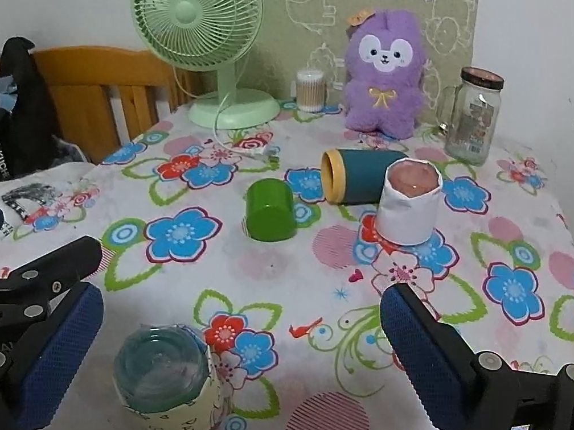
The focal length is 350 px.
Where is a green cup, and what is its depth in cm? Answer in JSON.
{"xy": [270, 210], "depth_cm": 34.6}
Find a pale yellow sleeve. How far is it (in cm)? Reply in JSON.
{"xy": [180, 421], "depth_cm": 17.1}
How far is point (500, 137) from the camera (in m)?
0.552
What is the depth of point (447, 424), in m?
0.059
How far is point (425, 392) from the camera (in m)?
0.073
